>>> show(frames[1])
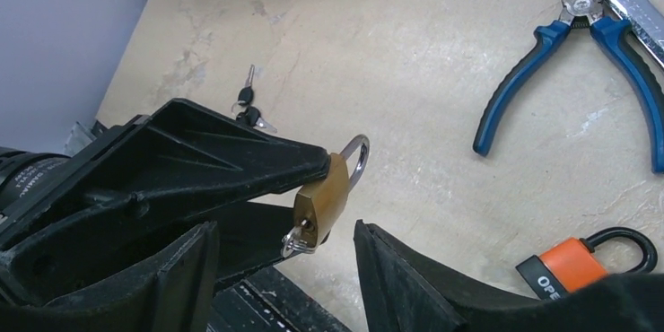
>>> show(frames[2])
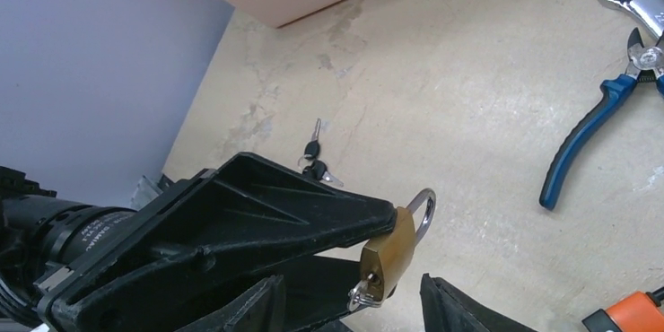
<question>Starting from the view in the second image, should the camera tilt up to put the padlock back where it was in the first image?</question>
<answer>no</answer>
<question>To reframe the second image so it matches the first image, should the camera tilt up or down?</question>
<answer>down</answer>
